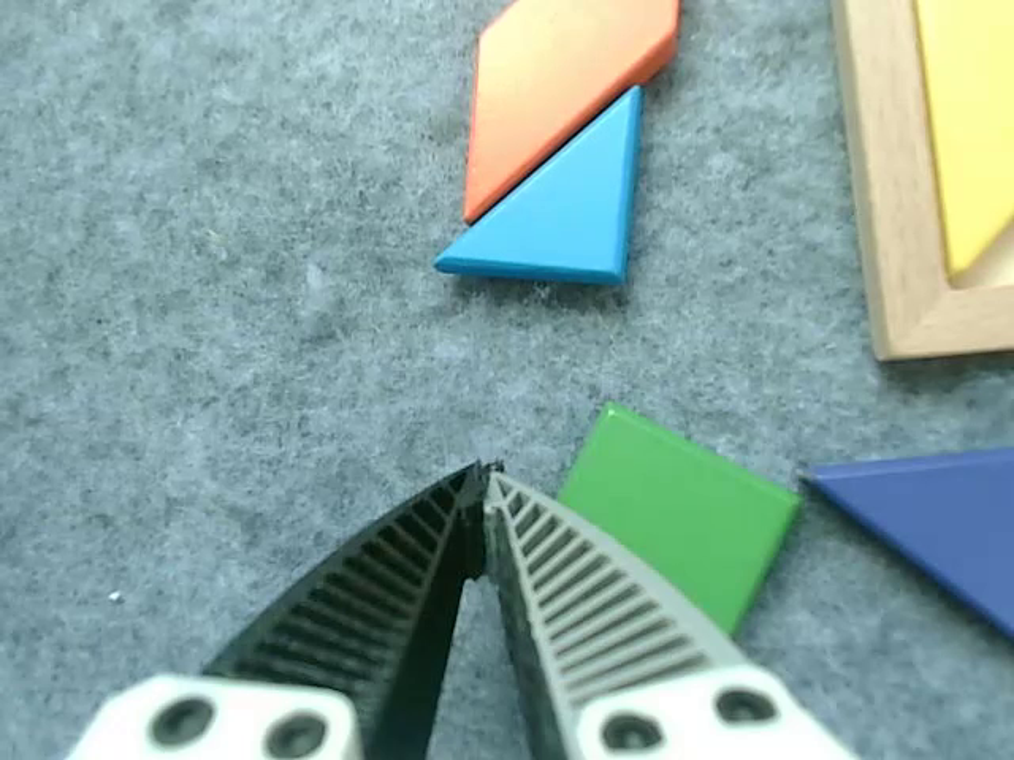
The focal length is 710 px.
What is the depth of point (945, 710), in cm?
11.8
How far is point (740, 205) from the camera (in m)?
0.128
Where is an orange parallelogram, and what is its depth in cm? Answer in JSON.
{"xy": [558, 59], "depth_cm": 12.6}
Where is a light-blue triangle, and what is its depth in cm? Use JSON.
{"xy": [561, 225], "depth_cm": 12.5}
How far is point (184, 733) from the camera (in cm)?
7.2
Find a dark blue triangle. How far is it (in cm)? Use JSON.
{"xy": [941, 510], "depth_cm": 11.2}
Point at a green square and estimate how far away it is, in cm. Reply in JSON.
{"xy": [709, 523], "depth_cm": 11.8}
